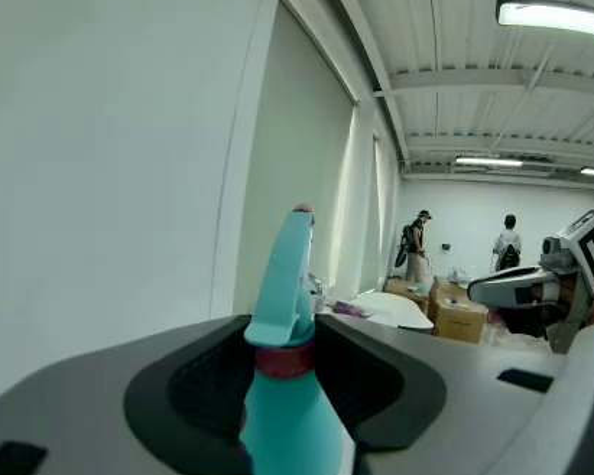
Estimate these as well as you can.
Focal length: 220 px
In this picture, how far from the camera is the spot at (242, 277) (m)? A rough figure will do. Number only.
0.95
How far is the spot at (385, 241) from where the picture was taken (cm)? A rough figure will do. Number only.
336
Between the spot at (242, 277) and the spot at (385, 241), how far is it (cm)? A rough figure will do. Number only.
292
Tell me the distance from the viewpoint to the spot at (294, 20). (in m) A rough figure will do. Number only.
0.97
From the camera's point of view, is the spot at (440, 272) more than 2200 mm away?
yes
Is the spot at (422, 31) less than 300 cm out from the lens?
yes
